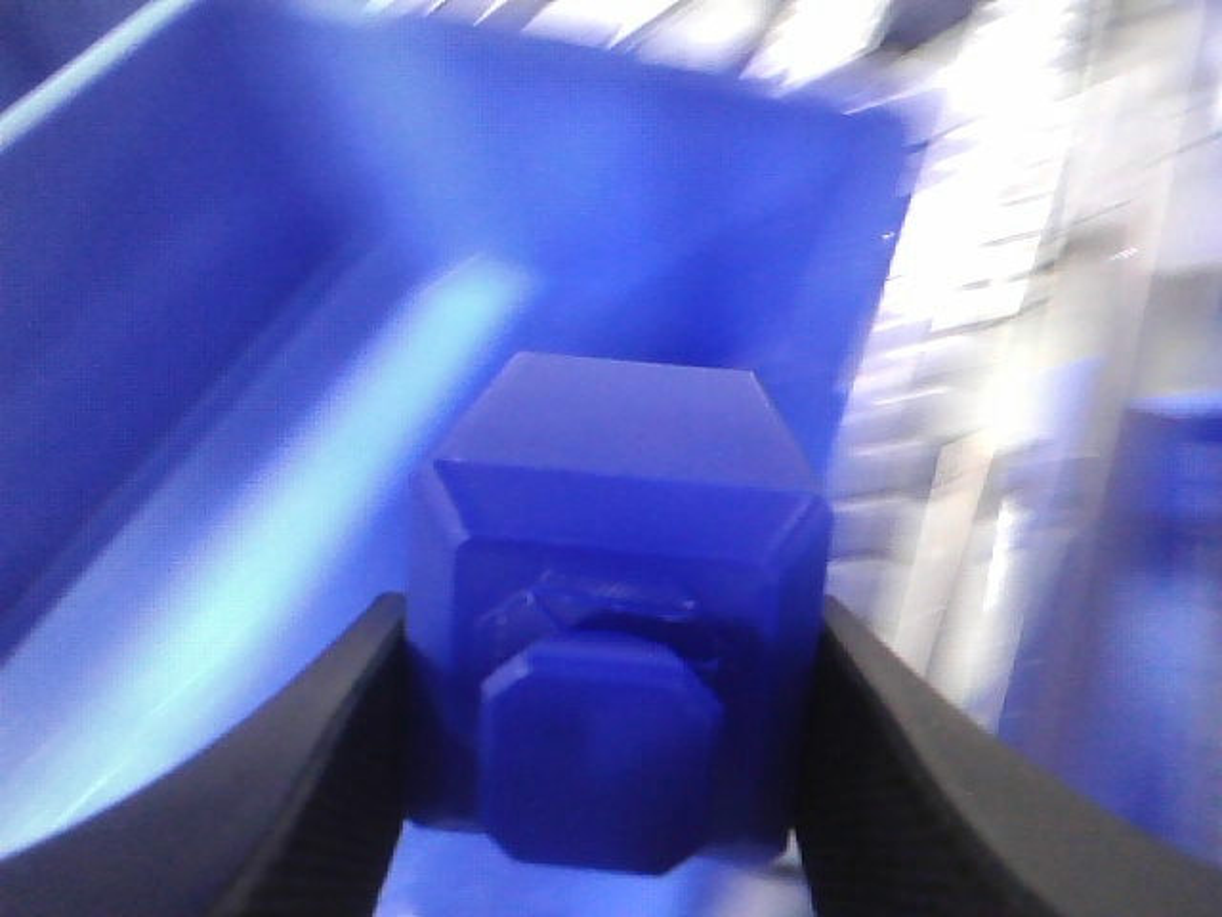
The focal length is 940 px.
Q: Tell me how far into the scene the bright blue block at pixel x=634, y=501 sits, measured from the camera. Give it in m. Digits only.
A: 0.102
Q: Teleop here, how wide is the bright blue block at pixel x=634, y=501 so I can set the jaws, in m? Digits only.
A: 0.045
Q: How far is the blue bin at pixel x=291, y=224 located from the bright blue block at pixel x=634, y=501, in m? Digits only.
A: 0.431
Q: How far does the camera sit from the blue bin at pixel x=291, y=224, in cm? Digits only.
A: 48.3
